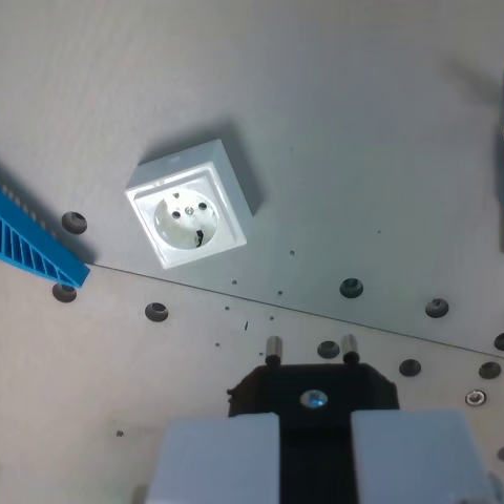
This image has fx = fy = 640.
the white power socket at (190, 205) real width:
6.8 centimeters
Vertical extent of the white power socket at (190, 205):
5.1 centimeters
